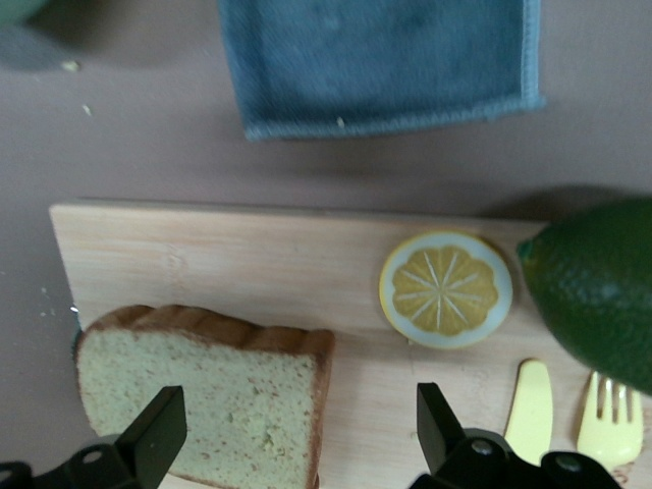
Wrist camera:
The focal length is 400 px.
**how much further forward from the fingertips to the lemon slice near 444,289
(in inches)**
About 0.7 inches along the axis.

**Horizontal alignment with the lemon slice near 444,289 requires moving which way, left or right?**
Looks like right.

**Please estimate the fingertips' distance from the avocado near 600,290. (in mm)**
That's about 113 millimetres.

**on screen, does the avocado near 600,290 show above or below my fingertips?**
In the 2D image, the avocado near 600,290 is above the fingertips.

